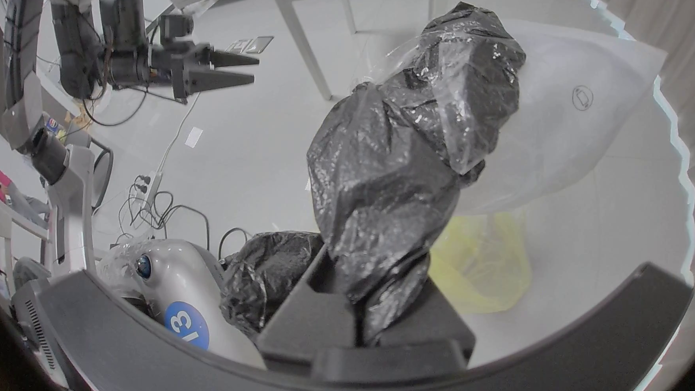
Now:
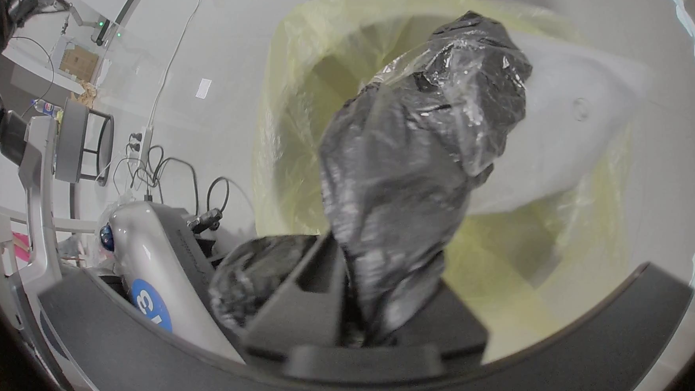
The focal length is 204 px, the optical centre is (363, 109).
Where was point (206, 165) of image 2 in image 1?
[220, 216]
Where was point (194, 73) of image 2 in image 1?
[211, 133]
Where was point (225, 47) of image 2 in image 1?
[243, 116]
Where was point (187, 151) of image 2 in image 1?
[201, 201]
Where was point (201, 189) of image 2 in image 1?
[214, 237]
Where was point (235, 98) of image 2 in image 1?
[253, 162]
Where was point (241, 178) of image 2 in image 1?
[256, 230]
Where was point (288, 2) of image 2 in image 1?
[301, 86]
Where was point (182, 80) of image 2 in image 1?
[197, 136]
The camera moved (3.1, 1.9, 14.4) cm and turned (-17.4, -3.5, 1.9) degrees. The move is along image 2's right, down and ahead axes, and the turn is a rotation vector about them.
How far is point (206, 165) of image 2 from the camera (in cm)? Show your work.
Match in image 1: (220, 216)
Lens distortion: too large to triangulate
Depth ≈ 45.0 cm
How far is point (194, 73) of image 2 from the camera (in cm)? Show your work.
Match in image 1: (211, 133)
Lens distortion: too large to triangulate
Depth ≈ 57.4 cm
